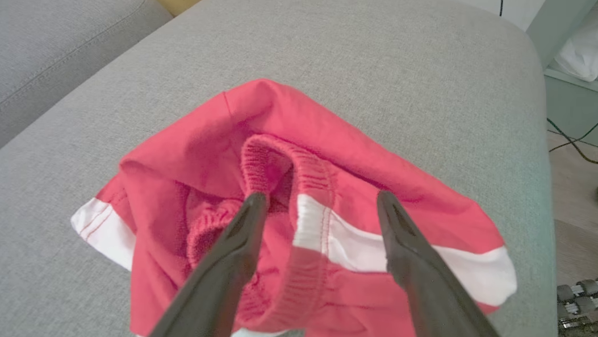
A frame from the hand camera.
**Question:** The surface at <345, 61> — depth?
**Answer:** 33.2 centimeters

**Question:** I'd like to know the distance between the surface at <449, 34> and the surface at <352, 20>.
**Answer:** 14.7 centimeters

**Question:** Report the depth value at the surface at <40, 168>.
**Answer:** 24.1 centimeters

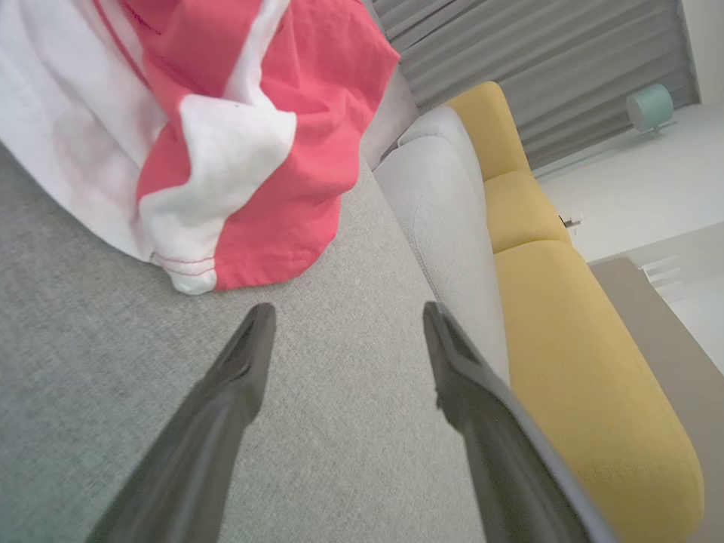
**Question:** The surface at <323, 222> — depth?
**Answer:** 19.8 centimeters

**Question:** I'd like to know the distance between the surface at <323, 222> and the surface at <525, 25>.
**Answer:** 380.7 centimeters

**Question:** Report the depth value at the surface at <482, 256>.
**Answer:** 104.6 centimeters

